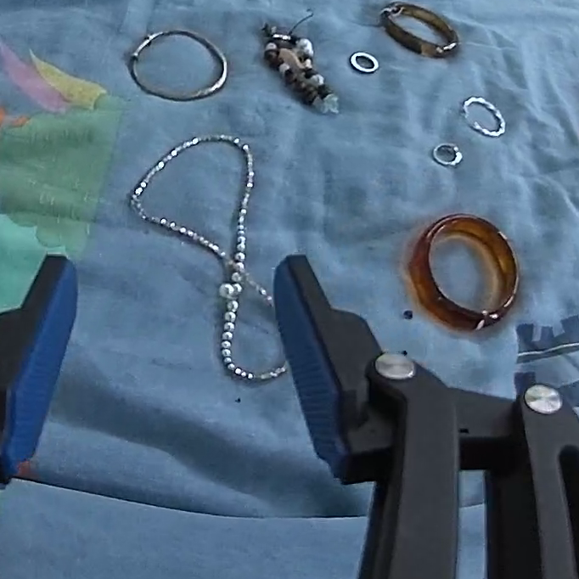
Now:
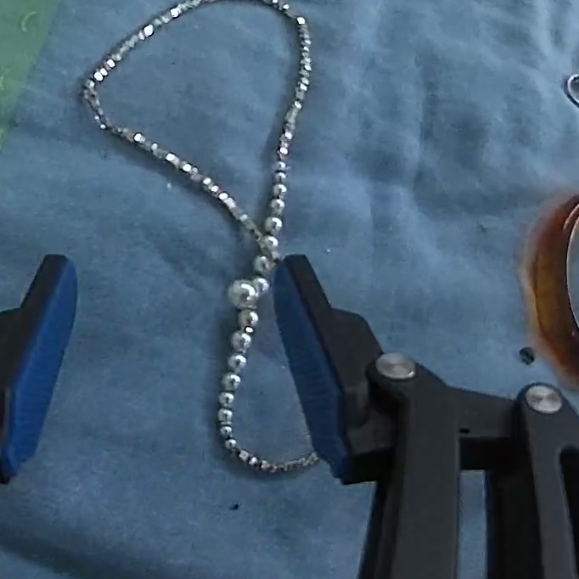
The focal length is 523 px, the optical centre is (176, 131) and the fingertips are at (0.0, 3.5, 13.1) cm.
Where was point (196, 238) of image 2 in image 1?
[200, 267]
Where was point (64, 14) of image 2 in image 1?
[113, 159]
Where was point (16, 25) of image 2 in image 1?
[88, 167]
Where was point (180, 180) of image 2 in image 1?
[187, 240]
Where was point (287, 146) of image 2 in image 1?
[243, 217]
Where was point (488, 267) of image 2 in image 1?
[375, 268]
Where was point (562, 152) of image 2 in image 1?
[427, 196]
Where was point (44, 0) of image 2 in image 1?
[101, 153]
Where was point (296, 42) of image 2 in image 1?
[244, 161]
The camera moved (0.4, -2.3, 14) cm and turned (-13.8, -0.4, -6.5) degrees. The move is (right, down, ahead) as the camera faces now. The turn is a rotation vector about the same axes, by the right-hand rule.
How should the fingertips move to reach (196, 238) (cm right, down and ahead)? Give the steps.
Same point in image 1: (200, 267)
Lens distortion: small
Without the rotation = (200, 267) rotated by (13.8, 0.4, 6.5) degrees = (195, 140)
Parallax in y = 140 - 238 = -98 px
Pixels from centre = 140 - 131 = 9 px
Depth = (focal length * move down - pixels from centre * move ahead) / parallax = (523 * (-2.3) - 9 * 14) / (-98) = (-1202.9 - 126) / (-98) = -1328.9 / (-98) = 13.6 cm
Right of the camera = (x - centre x) * depth / focal length = (196 - 176) * 13.6 / 523 = 0.5 cm
Down from the camera = (y - centre y) * depth / focal length = (238 - 131) * 13.6 / 523 = 2.8 cm
Offset = (right, down, depth) - fingertips = (0.5, 2.8, 13.6) - (0.0, 3.5, 13.1) = (0.5, -0.7, 0.5) cm
Between the fingers? maybe
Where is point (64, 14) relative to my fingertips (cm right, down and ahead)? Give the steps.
Same point in image 1: (113, 159)
Lens distortion: small
Without the rotation = (113, 159) rotated by (13.8, 0.4, 6.5) degrees = (120, 25)
Parallax in x = 120 - 64 = 56 px
Pixels from centre = 120 - 176 = -56 px
Depth = (focal length * move right - pixels from centre * move ahead) / parallax = (523 * 0.4 - (-56) * 14) / 56 = (209.2 - (-784)) / 56 = 993.2 / 56 = 17.7 cm
Right of the camera ≈ -4.0 cm
Down from the camera ≈ -4.1 cm
Offset = (right, down, depth) - fingertips = (-4.0, -4.1, 17.7) - (0.0, 3.5, 13.1) = (-4.0, -7.6, 4.6) cm
Between the fingers? no
